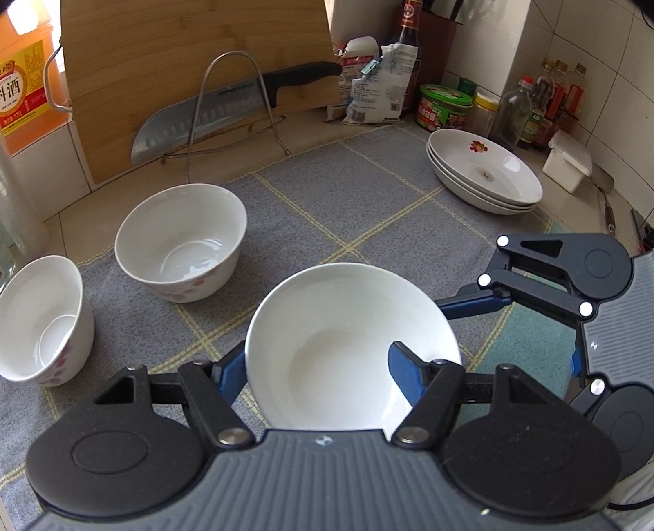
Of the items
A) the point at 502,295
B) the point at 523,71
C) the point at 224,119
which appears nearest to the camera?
the point at 502,295

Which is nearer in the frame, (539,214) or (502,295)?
(502,295)

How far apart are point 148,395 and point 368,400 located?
0.121m

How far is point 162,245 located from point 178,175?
139mm

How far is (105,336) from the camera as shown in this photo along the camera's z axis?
0.643 feet

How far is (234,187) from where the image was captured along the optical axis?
32.7 centimetres

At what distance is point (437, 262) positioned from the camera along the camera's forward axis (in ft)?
0.950

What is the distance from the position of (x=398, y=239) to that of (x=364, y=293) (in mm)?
145

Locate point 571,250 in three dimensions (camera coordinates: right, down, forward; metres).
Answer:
(0.132, -0.012, 0.122)

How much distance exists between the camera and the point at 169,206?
0.240 metres

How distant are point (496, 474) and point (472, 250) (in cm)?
30.6

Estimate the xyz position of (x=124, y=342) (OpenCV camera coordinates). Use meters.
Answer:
(-0.155, 0.053, 0.196)

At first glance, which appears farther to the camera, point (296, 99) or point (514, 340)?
point (296, 99)

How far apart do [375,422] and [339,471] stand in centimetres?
11.8

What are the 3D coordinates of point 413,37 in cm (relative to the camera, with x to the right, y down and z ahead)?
(15.8, -41.5, 39.6)

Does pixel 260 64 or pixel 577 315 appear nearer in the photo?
pixel 577 315

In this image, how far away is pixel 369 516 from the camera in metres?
0.034

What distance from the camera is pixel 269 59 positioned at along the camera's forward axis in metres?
0.305

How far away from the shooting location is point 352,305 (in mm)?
177

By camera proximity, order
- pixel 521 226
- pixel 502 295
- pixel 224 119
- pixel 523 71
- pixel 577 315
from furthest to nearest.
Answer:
pixel 523 71 → pixel 521 226 → pixel 224 119 → pixel 502 295 → pixel 577 315

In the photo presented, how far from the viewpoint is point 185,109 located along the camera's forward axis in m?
0.262

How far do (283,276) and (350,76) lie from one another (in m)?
0.384

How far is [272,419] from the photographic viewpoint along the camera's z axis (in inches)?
4.85
